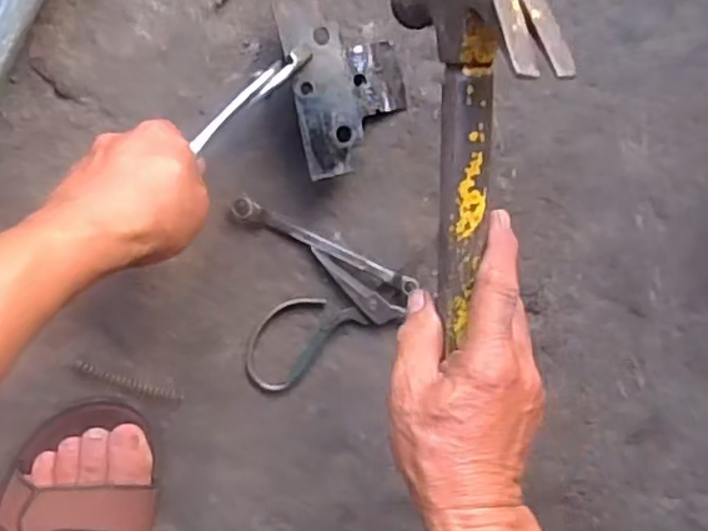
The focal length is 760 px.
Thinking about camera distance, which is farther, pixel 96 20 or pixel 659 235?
pixel 659 235

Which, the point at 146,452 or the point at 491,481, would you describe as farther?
the point at 146,452

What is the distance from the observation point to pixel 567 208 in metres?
0.548

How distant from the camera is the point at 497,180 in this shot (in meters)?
0.541

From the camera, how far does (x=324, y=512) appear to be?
1.816 feet

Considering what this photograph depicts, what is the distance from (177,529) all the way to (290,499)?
8.2 centimetres

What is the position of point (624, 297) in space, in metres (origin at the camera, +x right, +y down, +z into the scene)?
(0.197, 0.024, 0.557)

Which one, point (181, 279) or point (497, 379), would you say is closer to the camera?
point (497, 379)

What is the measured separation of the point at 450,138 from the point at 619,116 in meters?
0.231

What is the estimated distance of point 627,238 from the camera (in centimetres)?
55.4

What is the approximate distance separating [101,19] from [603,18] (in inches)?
13.65

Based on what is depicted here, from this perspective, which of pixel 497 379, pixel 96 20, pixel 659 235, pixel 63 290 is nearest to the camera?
pixel 63 290

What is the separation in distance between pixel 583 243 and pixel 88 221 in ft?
1.170

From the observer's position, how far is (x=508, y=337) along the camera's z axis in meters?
0.369

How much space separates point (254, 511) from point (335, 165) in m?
0.255

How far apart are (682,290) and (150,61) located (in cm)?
41.1

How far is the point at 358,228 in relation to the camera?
1.759 ft

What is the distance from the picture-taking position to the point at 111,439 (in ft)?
1.653

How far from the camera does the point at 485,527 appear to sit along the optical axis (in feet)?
1.155

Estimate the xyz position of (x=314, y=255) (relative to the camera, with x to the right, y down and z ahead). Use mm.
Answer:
(-28, -7, 532)

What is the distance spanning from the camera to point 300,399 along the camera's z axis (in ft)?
1.783

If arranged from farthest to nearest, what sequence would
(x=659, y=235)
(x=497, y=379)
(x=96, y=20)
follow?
(x=659, y=235) → (x=96, y=20) → (x=497, y=379)

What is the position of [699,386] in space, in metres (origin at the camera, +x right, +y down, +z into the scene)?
(0.256, 0.090, 0.570)
